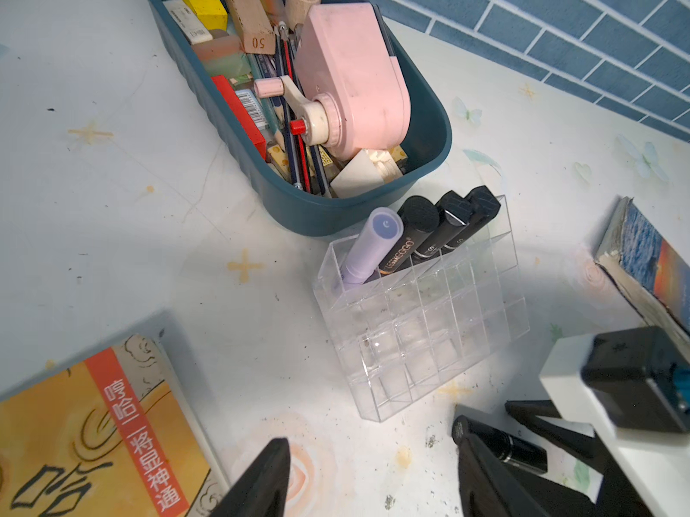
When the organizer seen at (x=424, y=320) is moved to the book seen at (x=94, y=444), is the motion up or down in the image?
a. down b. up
a. down
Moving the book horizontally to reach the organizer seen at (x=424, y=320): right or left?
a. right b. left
a. right
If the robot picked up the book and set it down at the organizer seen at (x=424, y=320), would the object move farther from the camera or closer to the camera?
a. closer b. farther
b. farther
